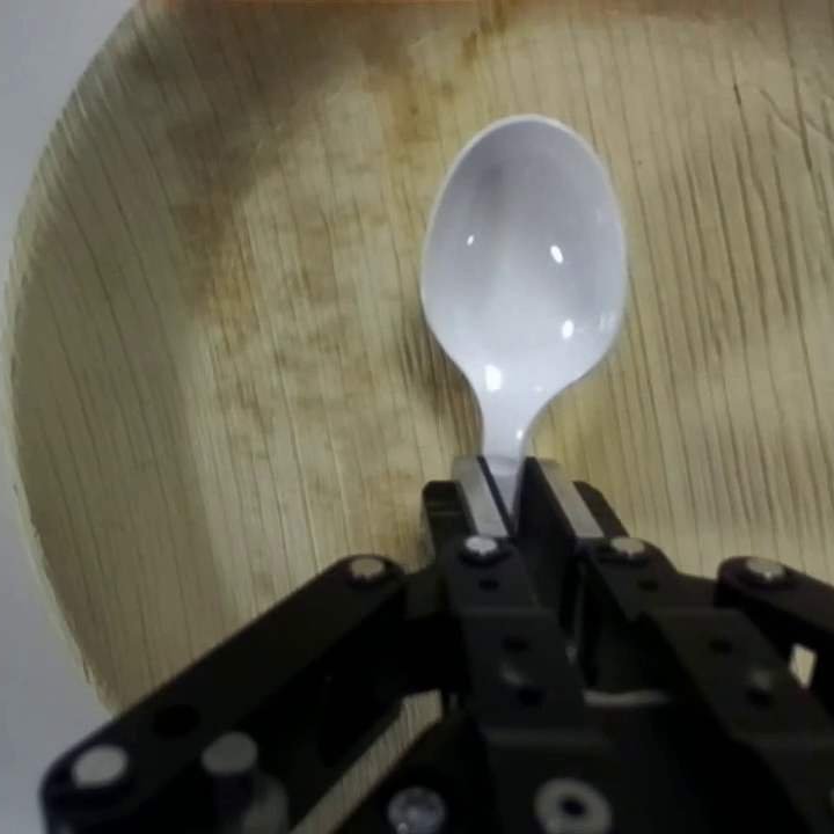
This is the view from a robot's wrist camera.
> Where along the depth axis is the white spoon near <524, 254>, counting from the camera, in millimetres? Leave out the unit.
167
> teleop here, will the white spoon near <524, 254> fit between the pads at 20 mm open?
No.
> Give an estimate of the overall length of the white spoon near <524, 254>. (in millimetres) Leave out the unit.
69
